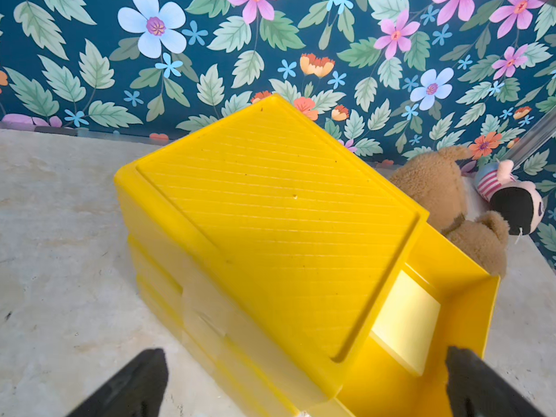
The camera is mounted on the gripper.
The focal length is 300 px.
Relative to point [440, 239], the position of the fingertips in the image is lower.
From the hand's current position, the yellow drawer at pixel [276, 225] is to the left.
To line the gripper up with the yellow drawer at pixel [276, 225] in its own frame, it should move 27 millimetres left and 35 millimetres down.
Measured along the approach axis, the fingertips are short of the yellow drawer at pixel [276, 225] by 132 millimetres.
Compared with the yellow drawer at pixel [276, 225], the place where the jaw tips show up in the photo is lower.
